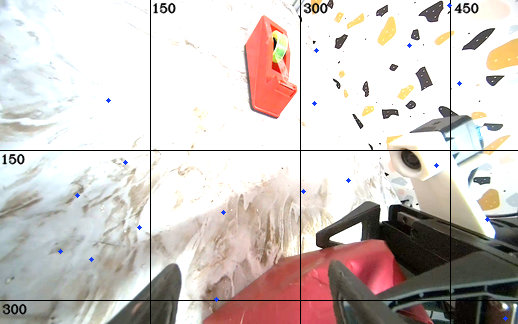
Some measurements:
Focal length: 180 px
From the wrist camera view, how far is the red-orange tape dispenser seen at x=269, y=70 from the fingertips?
28.9 centimetres
